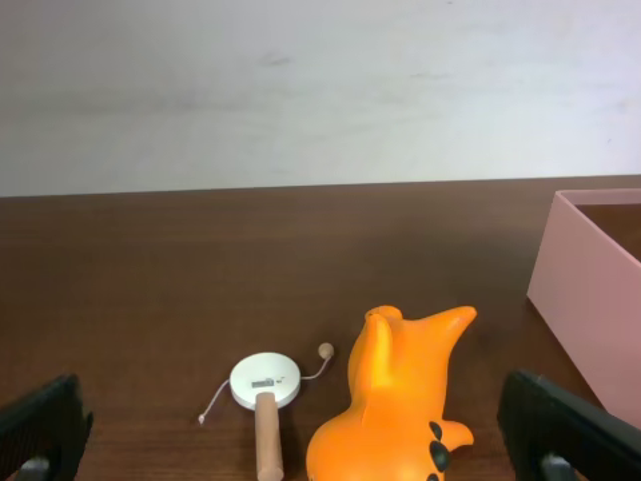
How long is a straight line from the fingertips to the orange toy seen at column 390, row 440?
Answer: Roughly 135 mm.
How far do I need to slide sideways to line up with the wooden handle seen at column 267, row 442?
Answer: Left by 17 mm.
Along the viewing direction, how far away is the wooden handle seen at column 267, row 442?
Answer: Roughly 257 mm.
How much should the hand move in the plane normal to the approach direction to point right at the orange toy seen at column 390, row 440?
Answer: Right by 45 mm / down by 104 mm.
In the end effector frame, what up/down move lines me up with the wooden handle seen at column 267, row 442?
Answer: Down by 148 mm.
